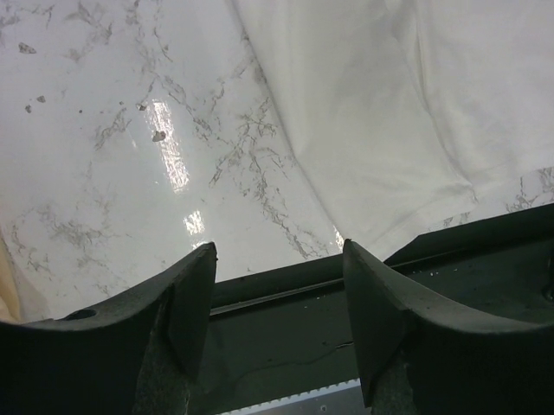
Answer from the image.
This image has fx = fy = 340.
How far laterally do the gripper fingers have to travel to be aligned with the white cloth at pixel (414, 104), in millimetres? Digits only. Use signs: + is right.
113
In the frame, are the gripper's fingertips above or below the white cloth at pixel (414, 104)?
below
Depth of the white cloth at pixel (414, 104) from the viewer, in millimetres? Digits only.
283
